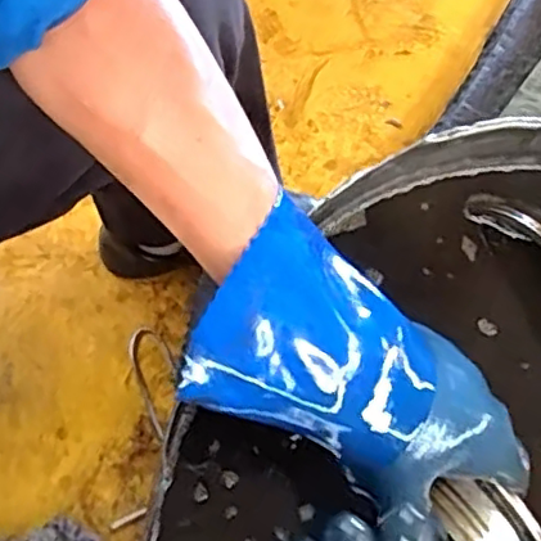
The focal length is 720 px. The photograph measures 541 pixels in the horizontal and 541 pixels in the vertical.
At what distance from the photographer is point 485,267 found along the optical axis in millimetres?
545

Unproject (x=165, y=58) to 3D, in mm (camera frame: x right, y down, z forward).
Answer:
(-52, -104, 337)

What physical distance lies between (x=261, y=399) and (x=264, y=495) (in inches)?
5.65

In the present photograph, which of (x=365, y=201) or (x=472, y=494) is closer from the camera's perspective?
(x=472, y=494)

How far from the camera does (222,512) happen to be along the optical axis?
1.542 feet

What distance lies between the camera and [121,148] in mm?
348

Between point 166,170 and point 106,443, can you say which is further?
point 106,443

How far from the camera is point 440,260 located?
0.54 meters

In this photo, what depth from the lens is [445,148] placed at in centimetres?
52.9

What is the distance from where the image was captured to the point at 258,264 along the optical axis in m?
0.35

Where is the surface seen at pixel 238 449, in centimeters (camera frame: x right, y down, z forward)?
(-2.2, 10.7, 48.1)

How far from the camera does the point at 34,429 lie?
0.82m

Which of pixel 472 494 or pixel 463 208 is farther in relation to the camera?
pixel 463 208

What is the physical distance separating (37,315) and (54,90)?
0.56 metres

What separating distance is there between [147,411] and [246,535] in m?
0.39

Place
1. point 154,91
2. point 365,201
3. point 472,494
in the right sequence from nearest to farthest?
point 154,91
point 472,494
point 365,201

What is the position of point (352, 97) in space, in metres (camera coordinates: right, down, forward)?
(0.116, -0.247, 0.997)

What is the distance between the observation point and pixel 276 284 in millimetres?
352

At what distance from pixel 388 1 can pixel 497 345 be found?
0.71 m

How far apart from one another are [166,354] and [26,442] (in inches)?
6.85

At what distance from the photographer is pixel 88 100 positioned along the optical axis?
1.103ft

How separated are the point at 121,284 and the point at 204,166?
1.824ft

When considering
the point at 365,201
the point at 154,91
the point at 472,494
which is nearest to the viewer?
the point at 154,91
